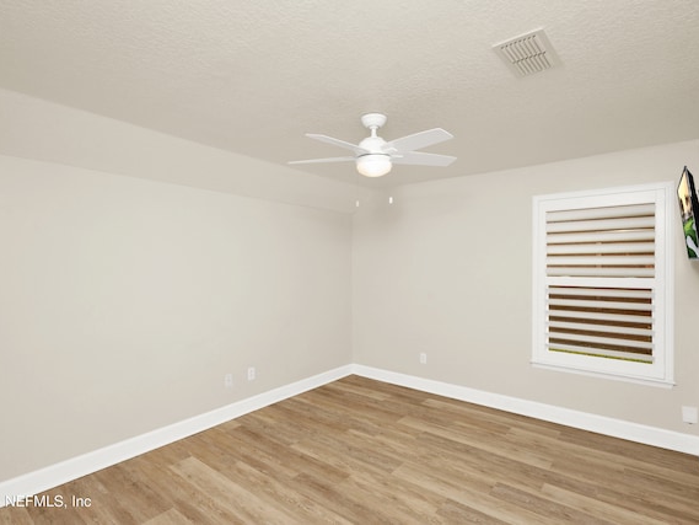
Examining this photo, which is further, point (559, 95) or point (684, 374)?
point (684, 374)

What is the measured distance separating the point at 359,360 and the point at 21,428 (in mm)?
3625

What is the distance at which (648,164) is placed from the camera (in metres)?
3.63

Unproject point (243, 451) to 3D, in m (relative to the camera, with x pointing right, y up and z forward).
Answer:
(-0.86, -1.54, 3.49)

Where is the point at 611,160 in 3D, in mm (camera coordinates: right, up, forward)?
(2311, 900, 3799)

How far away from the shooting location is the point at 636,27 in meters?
1.92

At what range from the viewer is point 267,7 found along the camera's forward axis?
1797mm

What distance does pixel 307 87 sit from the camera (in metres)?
2.48

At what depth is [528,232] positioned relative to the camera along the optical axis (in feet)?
14.0

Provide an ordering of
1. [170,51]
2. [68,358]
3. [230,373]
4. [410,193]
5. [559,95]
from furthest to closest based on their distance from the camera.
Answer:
[410,193]
[230,373]
[68,358]
[559,95]
[170,51]

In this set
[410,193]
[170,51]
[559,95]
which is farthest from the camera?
[410,193]

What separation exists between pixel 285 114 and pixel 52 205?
1790mm

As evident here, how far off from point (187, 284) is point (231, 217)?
800 mm

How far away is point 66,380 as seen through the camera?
312cm

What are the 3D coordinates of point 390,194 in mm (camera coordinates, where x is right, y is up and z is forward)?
(506, 842, 5364)

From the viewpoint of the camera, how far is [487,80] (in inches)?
94.2

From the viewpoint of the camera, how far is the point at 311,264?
5.16 metres

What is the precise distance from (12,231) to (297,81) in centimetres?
218

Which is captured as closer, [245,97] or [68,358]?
[245,97]

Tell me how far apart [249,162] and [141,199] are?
97 cm

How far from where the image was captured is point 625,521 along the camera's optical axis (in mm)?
2631

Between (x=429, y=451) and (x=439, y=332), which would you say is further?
(x=439, y=332)

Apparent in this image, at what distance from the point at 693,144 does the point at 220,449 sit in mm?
4528
